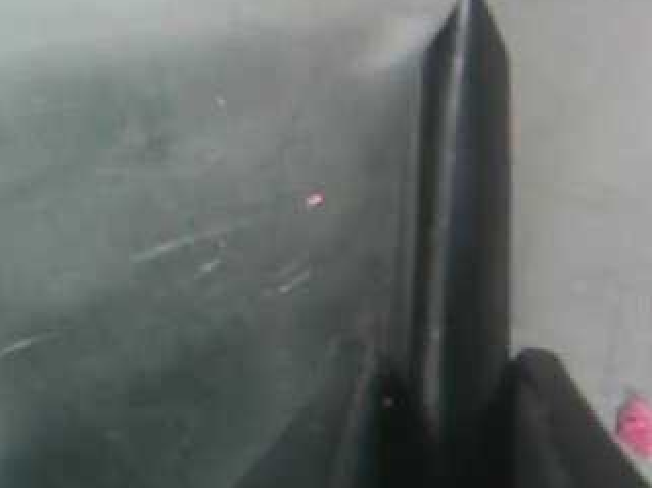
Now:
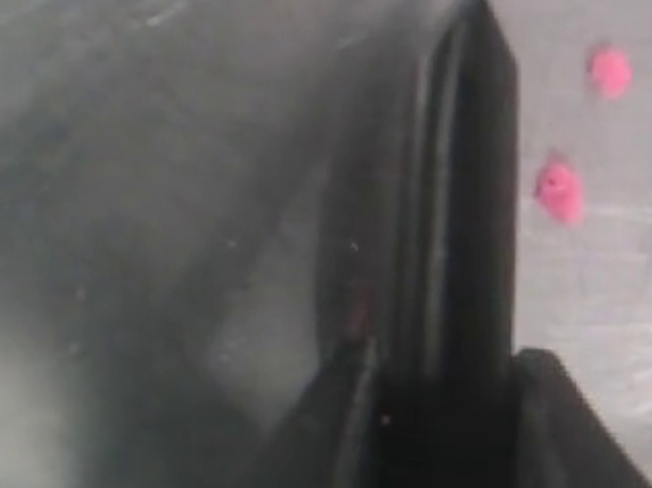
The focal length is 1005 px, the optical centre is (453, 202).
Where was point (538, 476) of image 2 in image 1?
on the gripper
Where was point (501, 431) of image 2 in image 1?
moved
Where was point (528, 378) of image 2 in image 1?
on the gripper
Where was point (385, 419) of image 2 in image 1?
on the gripper
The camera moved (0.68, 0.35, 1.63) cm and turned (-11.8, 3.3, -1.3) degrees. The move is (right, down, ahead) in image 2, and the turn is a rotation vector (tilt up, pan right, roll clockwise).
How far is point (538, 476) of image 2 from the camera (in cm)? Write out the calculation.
Same point in image 1: it moves with the camera, so can't triangulate
Depth by eye ≈ 9.7 cm
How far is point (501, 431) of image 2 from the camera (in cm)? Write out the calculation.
Same point in image 1: it moved, so can't triangulate
Depth by eye ≈ 10.9 cm
